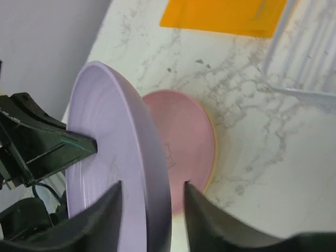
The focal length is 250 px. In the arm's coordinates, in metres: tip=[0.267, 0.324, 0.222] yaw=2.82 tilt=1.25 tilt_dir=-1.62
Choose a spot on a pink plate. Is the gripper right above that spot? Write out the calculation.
Pink plate: at (183, 147)
Going straight down, the gripper lands at: (264, 207)
Gap right in the picture: about -0.104 m
Gap up in the picture: about 0.095 m
Picture right, in the arm's axes = (cos(yaw), sin(yaw)) = (cos(2.82), sin(2.82)) = (-0.949, 0.316)
Picture up, in the arm's axes = (-sin(yaw), cos(yaw)) = (-0.316, -0.949)
Move = gap right * picture right + gap up * picture up = -0.104 * (-0.949, 0.316) + 0.095 * (-0.316, -0.949) = (0.069, -0.123) m
New position = tip + move = (0.267, 0.324) + (0.069, -0.123) = (0.336, 0.201) m
Length of the move = sqrt(0.069^2 + (-0.123)^2) = 0.141 m
Lined up (within 0.02 m)? 0.141 >= 0.02, so no
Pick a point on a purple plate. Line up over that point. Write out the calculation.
Purple plate: at (103, 166)
Going straight down, the gripper lands at: (264, 207)
Gap right in the picture: about -0.093 m
Gap up in the picture: about 0.034 m
Picture right, in the arm's axes = (cos(yaw), sin(yaw)) = (cos(2.82), sin(2.82)) = (-0.949, 0.316)
Picture up, in the arm's axes = (-sin(yaw), cos(yaw)) = (-0.316, -0.949)
Move = gap right * picture right + gap up * picture up = -0.093 * (-0.949, 0.316) + 0.034 * (-0.316, -0.949) = (0.078, -0.062) m
New position = tip + move = (0.267, 0.324) + (0.078, -0.062) = (0.345, 0.262) m
Length of the move = sqrt(0.078^2 + (-0.062)^2) = 0.100 m
Lined up before the move (within 0.02 m)? 0.100 >= 0.02, so no
